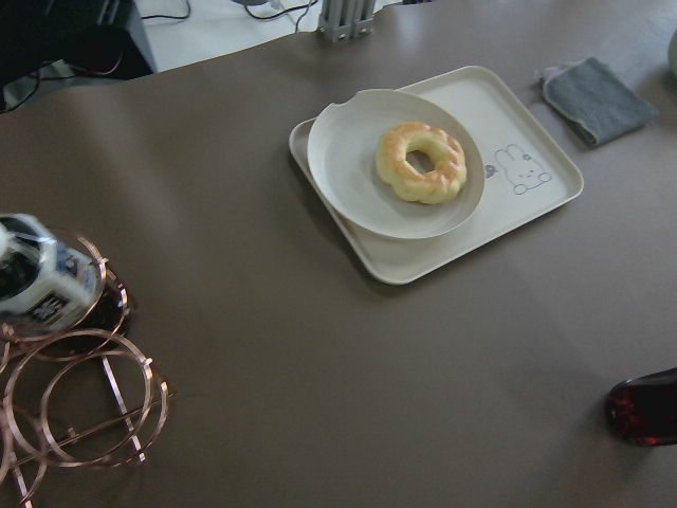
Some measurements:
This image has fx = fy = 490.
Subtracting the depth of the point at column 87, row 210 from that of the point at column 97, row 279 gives -10.9 cm.
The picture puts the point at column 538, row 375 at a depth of 47.7 cm.
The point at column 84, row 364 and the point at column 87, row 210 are 16.1 cm apart.
